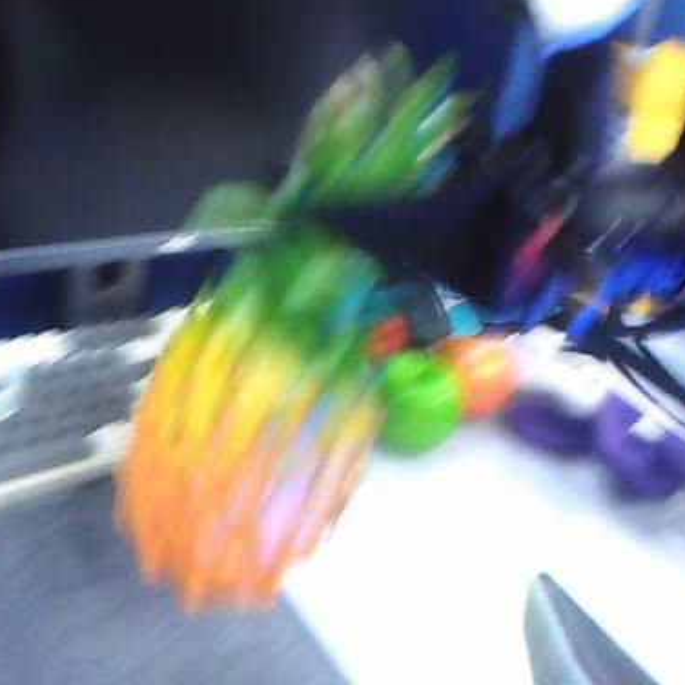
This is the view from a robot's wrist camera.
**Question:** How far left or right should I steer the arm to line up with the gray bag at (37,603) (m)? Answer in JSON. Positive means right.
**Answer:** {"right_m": -0.135}

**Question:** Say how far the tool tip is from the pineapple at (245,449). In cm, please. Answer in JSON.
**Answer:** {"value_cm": 22.0}

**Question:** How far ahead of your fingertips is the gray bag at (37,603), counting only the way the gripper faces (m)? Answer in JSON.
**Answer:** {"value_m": 0.251}

